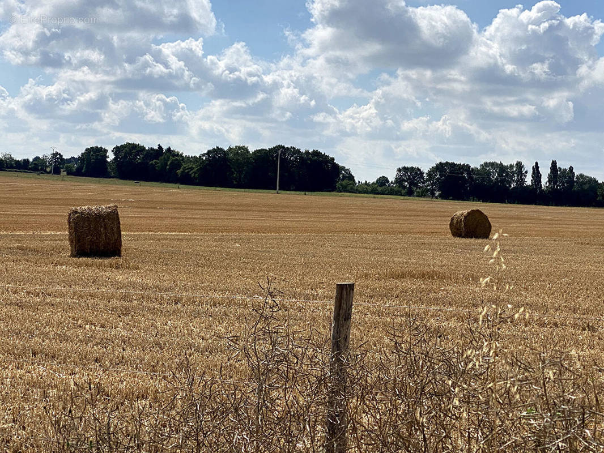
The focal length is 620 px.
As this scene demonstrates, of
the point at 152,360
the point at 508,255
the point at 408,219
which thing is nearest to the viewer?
the point at 152,360

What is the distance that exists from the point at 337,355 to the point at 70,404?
2.64 meters

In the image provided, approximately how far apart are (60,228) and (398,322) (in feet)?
70.7

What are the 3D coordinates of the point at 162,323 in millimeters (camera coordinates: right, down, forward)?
(-1990, 1390, 8820)

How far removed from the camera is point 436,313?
10.2 metres

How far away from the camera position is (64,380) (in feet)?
20.7

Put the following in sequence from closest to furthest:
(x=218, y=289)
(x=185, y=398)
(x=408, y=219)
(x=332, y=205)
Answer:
(x=185, y=398)
(x=218, y=289)
(x=408, y=219)
(x=332, y=205)

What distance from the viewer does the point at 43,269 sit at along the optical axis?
13.8m

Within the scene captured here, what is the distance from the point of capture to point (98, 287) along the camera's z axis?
11.8m

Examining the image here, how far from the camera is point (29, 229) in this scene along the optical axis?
25.9 metres

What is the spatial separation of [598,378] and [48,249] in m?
15.1

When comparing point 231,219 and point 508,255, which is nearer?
point 508,255

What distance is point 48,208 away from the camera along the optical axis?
137 feet

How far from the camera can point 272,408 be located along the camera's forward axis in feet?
14.0

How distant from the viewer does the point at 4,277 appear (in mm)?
12461

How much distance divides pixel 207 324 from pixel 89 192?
6453 cm

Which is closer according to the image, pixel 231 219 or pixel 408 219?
pixel 231 219

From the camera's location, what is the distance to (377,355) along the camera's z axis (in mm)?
7430

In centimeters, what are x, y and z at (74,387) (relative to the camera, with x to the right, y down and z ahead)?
(-224, 158, 606)

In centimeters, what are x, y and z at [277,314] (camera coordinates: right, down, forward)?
(-39, 138, 968)

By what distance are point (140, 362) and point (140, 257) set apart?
9819 millimetres

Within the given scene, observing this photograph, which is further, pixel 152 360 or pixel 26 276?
pixel 26 276

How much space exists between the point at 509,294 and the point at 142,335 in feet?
24.9
